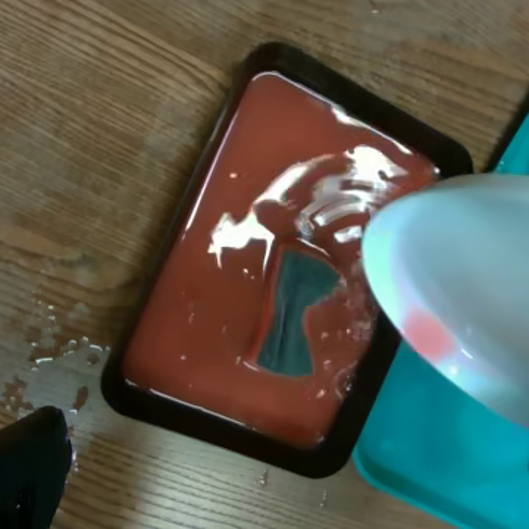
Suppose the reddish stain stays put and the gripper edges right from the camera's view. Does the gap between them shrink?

Yes.

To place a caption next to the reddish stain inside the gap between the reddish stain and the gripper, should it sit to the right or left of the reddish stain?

Left.

